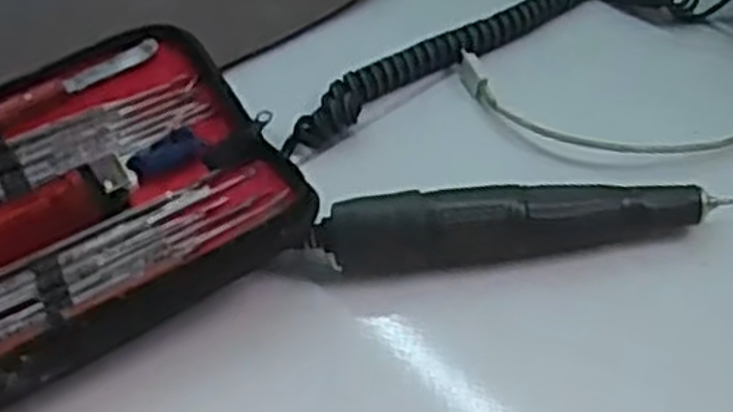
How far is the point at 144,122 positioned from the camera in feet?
1.409

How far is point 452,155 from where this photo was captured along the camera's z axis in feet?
1.379

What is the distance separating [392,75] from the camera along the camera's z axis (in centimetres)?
43.9

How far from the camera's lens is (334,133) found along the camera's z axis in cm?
41.8

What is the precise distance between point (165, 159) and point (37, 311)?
0.287 ft

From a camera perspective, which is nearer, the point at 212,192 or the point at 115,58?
the point at 212,192

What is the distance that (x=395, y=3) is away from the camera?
49.5 cm

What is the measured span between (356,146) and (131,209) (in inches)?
3.90

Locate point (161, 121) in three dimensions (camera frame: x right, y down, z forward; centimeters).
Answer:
(-8.8, -3.6, 43.0)

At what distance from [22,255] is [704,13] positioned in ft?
1.065

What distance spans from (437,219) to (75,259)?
0.462 ft

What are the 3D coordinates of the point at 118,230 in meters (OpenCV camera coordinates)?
(-0.096, 0.010, 0.385)

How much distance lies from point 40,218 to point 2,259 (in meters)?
0.021

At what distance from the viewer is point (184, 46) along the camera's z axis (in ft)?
1.486

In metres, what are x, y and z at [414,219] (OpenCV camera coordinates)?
(0.018, 0.005, 0.349)

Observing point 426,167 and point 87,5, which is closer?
point 426,167

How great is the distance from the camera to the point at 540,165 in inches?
16.22

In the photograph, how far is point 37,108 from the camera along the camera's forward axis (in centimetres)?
43.6

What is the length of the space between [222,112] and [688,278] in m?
0.225

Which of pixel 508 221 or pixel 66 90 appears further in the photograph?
pixel 66 90

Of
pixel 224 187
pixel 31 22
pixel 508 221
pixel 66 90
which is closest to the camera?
pixel 508 221

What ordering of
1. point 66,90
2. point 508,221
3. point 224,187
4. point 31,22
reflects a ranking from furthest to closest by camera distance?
point 31,22 > point 66,90 > point 224,187 > point 508,221

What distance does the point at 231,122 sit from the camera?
1.404 ft
